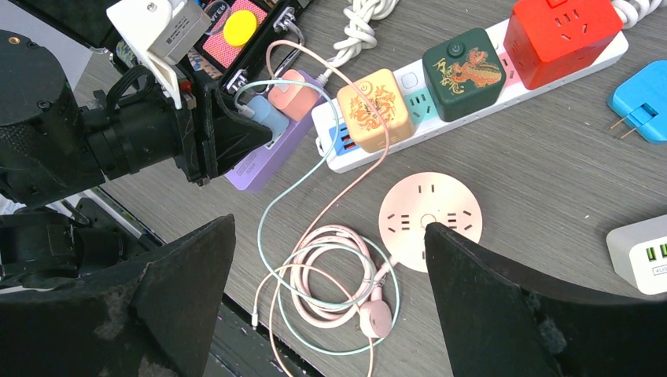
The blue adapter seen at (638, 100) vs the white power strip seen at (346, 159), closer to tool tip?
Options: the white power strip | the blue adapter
the white power strip
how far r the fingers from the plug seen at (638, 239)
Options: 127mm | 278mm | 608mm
278mm
